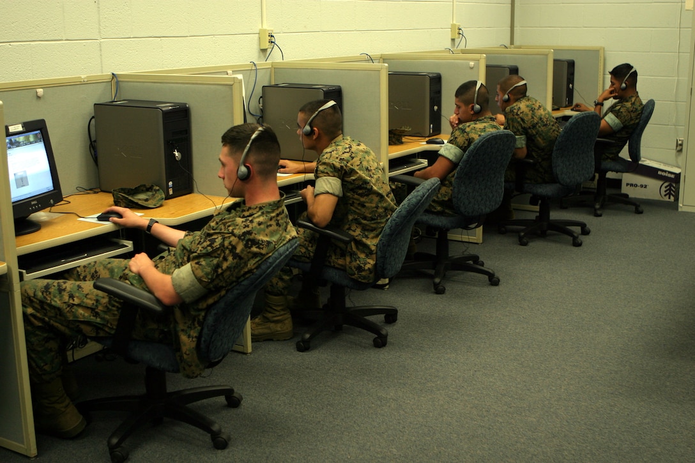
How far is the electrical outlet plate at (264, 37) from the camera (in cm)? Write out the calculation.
Opposite edges: (264, 27), (265, 50)
Actual span: about 11.9 cm
Apparent span = sqrt((265 - 264)^2 + (50 - 27)^2) = 23 px
Focal length: about 750 px
Depth = focal length * actual span / apparent span = 750 * 11.9 / 23 = 388.0 cm
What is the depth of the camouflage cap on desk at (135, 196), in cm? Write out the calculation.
Opposite edges: (112, 196), (165, 196)
Actual span: about 19.6 cm
Apparent span = 165 - 112 = 53 px
Depth = focal length * actual span / apparent span = 750 * 19.6 / 53 = 277.4 cm
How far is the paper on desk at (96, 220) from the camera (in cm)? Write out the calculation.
Opposite edges: (79, 217), (140, 216)
Actual span: about 20.9 cm
Apparent span = sqrt((140 - 79)^2 + (217 - 216)^2) = 61 px
Depth = focal length * actual span / apparent span = 750 * 20.9 / 61 = 257.0 cm
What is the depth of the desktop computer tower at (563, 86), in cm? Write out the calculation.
Opposite edges: (563, 59), (562, 107)
Actual span: about 37.1 cm
Apparent span = sqrt((563 - 562)^2 + (107 - 59)^2) = 48 px
Depth = focal length * actual span / apparent span = 750 * 37.1 / 48 = 579.7 cm
